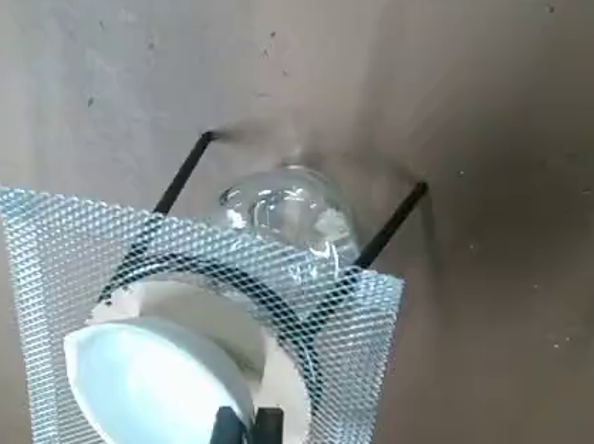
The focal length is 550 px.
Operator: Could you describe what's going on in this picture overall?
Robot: Seen from above, a white dish with a pointed lip is near the tips of two dark gripper fingers, over a square of metal mesh with a pale round patch in the middle. The mesh rests on a black stand with legs, and a clear, shiny rounded object sits beneath it. The surface below is a dull brownish grey with a few dark specks and scuffs.
Operator: What's the depth to the crucible at (168, 382) in inches?
Robot: About 6.3 inches from the camera.
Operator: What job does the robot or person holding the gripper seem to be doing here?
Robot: It seems to be placing a white dish on a wire mesh over a stand, or picking it up from there.
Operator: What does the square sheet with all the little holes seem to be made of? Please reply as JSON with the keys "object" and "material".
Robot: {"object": "square mesh sheet", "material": "metal wire"}
